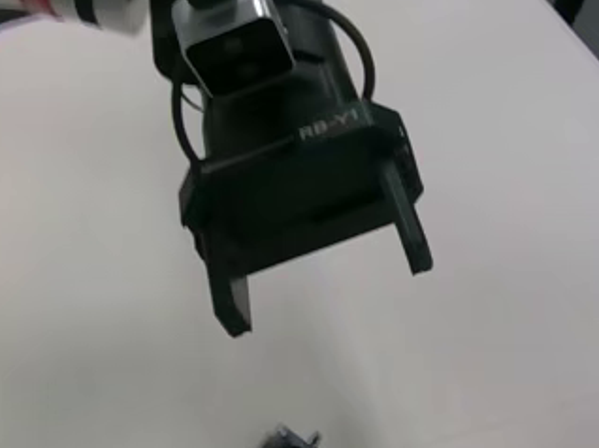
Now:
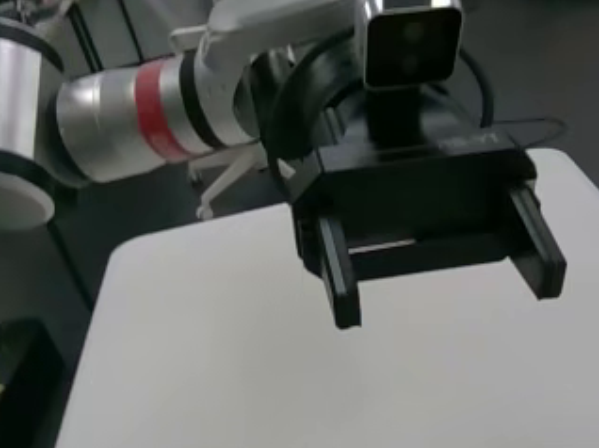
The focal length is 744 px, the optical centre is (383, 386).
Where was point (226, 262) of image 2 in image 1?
[103, 49]
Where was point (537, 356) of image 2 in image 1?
[426, 121]
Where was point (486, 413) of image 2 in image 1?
hidden
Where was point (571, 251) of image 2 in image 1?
[469, 15]
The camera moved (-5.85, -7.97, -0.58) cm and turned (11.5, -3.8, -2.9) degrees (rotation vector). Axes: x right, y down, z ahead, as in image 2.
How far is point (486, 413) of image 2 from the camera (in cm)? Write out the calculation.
In image 1: hidden, so can't triangulate
Estimated depth ≈ 73.1 cm
